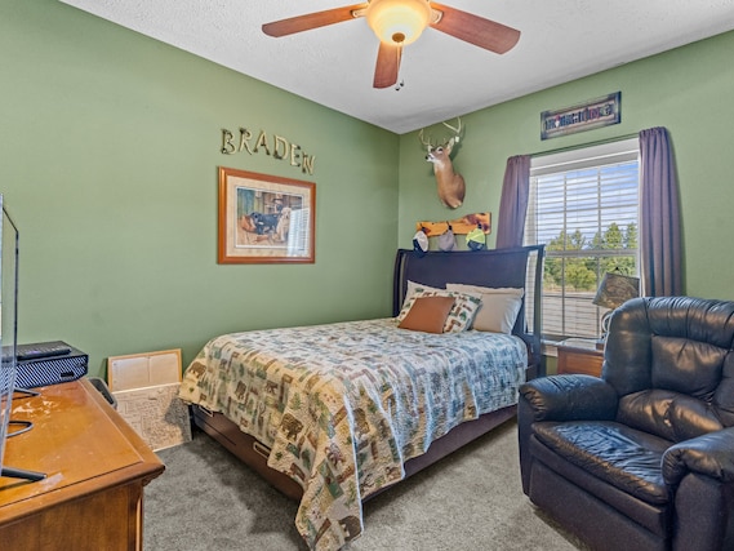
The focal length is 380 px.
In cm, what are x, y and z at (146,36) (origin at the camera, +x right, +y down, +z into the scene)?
(-156, -169, 277)

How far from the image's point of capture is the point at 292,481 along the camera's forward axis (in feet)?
6.35

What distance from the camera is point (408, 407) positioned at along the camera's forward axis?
2106 mm

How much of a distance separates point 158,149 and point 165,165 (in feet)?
0.40

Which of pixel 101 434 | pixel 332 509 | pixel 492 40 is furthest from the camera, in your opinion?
pixel 492 40

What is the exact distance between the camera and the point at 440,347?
2597mm

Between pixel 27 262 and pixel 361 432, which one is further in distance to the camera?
pixel 27 262

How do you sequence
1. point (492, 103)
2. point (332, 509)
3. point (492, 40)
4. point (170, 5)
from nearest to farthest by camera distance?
point (332, 509) < point (492, 40) < point (170, 5) < point (492, 103)

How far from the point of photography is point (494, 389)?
2736mm

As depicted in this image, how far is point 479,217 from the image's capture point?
3823 mm

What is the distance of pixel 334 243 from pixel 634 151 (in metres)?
2.73

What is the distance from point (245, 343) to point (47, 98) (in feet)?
6.35

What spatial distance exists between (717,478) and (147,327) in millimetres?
3206

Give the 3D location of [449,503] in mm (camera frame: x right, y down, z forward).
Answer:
(452, 1246, 2071)

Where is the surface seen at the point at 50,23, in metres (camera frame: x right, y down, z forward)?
(-1.94, -1.55, 2.43)

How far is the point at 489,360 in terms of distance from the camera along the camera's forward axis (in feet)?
8.98

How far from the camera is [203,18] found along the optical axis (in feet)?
8.34

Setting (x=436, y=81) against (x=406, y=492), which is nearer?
(x=406, y=492)

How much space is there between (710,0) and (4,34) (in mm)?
4154

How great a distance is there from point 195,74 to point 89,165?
106cm

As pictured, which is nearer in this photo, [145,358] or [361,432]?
[361,432]

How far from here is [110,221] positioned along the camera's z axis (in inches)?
105

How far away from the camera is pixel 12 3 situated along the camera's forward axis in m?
2.32
